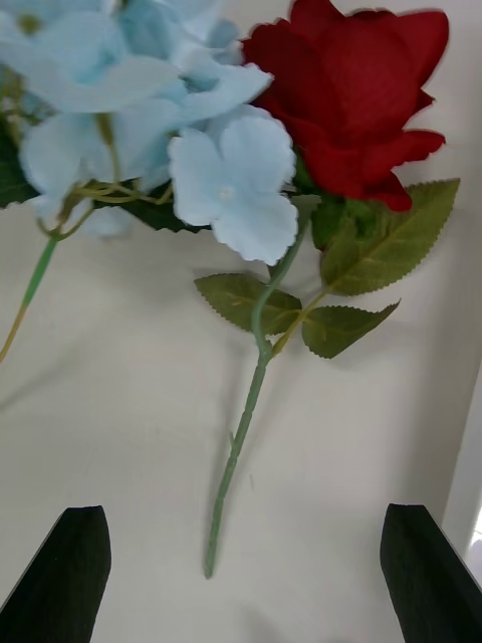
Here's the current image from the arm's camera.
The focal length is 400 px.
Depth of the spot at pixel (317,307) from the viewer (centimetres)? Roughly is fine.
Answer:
21 centimeters
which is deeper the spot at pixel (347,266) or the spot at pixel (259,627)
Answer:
The spot at pixel (259,627)
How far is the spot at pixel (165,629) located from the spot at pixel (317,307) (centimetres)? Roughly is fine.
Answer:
25 centimeters
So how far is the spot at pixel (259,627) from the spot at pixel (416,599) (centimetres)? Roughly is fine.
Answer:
23 centimeters
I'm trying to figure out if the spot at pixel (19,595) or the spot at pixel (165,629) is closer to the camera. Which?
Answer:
The spot at pixel (19,595)
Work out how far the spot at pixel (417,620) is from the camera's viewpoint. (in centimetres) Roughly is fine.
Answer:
9 centimeters
